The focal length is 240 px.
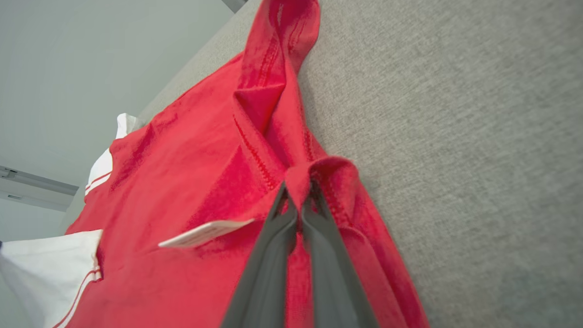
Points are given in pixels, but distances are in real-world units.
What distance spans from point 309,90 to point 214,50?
18.5 centimetres

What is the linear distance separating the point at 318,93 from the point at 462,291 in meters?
0.12

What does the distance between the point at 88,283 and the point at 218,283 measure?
7.35 inches

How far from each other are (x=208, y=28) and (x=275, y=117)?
0.59 meters

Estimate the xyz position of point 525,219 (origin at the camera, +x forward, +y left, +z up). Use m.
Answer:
(0.074, -0.076, -0.018)

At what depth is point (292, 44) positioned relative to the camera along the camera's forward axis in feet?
0.52

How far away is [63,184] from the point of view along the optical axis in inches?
36.54

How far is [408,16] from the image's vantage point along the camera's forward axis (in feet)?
0.41

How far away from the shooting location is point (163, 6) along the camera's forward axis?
1.755 feet

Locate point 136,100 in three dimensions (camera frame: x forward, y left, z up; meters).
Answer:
(0.716, 0.470, 0.195)

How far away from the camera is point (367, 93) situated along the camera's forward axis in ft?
0.41

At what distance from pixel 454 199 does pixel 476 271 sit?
2.5 centimetres

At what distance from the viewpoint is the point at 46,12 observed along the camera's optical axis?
1.615ft

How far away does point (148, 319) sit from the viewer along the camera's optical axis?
0.15 m

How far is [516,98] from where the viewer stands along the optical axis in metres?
0.09

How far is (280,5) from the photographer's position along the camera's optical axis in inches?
6.37

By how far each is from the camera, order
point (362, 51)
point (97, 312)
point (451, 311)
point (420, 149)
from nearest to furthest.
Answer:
1. point (451, 311)
2. point (420, 149)
3. point (362, 51)
4. point (97, 312)

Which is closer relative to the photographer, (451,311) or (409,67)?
(451,311)

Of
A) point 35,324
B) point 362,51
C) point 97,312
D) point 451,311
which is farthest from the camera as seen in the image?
point 35,324

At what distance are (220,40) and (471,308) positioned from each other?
31.7 cm

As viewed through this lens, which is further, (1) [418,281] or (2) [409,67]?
(2) [409,67]

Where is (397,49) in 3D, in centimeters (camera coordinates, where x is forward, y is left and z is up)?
(12.2, -5.5, 5.9)

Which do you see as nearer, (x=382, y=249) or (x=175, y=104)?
(x=382, y=249)
